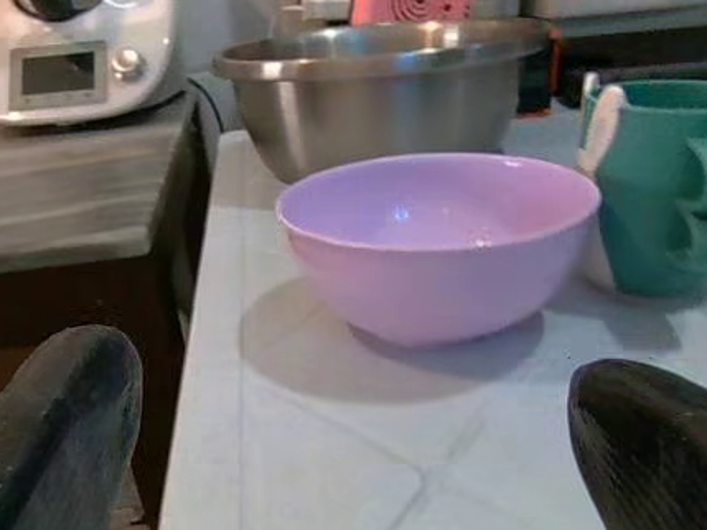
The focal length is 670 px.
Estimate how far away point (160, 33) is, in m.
0.801
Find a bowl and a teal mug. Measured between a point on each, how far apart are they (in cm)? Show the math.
Bowl: at (455, 270), depth: about 24.4 cm
Teal mug: at (671, 152), depth: about 27.4 cm
Gap across the image: about 11.0 cm
Depth gap = 27.4 - 24.4 = 3.0 cm
Total distance = sqrt(gap across the image^2 + depth gap^2) = sqrt(11.0^2 + 3.0^2) = 11.4 cm
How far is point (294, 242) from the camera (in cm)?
28.2
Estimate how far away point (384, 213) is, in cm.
36.0
